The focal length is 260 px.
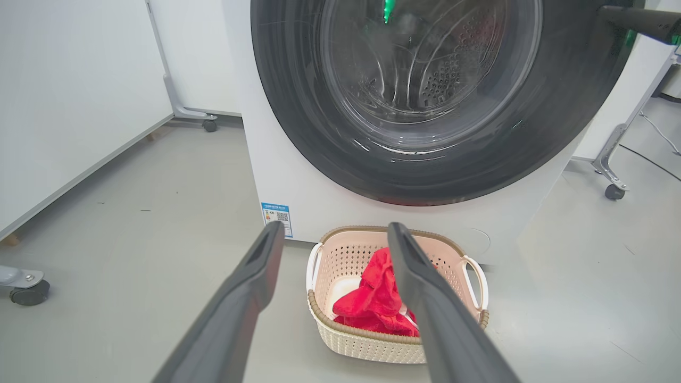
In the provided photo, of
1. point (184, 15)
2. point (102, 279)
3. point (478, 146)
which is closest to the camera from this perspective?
point (478, 146)

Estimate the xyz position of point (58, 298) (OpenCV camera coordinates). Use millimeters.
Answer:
(-585, 188, 510)

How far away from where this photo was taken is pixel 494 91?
15.46 inches

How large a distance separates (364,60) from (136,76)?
2.930 ft

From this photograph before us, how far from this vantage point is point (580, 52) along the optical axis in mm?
296

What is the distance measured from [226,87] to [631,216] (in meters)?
1.540

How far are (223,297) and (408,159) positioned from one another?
1.317 ft

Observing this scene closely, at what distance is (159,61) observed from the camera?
962 mm

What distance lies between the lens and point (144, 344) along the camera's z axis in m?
0.455

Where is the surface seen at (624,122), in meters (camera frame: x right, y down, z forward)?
(1.002, -0.300, 0.870)

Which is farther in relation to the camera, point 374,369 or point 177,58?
point 177,58

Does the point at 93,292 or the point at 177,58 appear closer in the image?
the point at 93,292

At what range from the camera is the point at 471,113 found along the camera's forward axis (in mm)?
420

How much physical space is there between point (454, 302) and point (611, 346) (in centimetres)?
71.2

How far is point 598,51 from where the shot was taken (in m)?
0.286

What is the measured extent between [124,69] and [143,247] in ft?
2.006

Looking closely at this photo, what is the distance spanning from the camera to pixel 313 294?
0.378 metres

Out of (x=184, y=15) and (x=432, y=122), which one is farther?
(x=184, y=15)

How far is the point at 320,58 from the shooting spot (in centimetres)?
39.6

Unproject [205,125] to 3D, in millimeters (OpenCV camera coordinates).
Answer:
(-600, -360, 1138)

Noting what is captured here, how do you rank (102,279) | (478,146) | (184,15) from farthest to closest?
(184,15) > (102,279) > (478,146)

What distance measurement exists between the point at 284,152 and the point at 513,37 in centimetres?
39.1

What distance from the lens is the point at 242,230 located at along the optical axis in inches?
27.19
